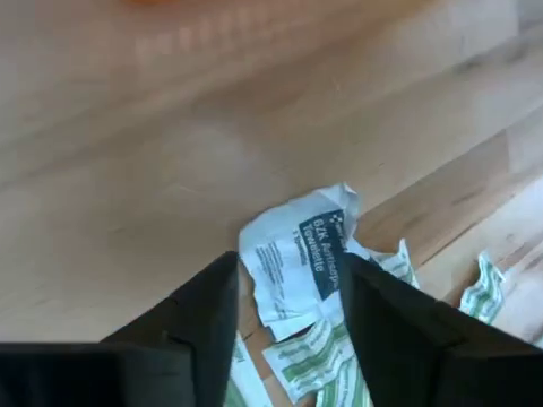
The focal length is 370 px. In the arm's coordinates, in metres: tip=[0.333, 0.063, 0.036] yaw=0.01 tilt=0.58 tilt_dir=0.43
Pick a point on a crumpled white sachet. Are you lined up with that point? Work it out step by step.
Crumpled white sachet: pixel (300, 254)
Going straight down, the gripper lands at: (240, 249)
Error right in the image ~ 0.026 m
Error up in the image ~ -0.005 m
Image right, in the arm's axes = (cos(yaw), sin(yaw)) = (cos(0.01), sin(0.01)) = (1.000, 0.010)
Image up, in the arm's axes = (-sin(yaw), cos(yaw)) = (-0.010, 1.000)
Move = error right * image right + error up * image up = 0.026 * (1.000, 0.010) + (-0.005) * (-0.010, 1.000) = (0.026, -0.005) m
Target = tip + move = (0.333, 0.063) + (0.026, -0.005) = (0.359, 0.058) m
Distance to move = sqrt(0.026**2 + (-0.005)**2) = 0.026 m
Lined up (within 0.02 m)? 0.026 >= 0.02, so no
